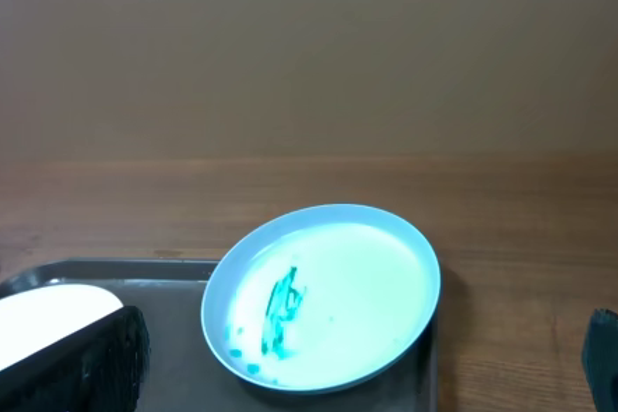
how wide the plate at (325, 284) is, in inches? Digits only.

6.9

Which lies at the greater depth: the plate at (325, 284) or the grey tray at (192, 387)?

plate

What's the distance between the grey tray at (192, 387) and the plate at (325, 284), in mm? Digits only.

118

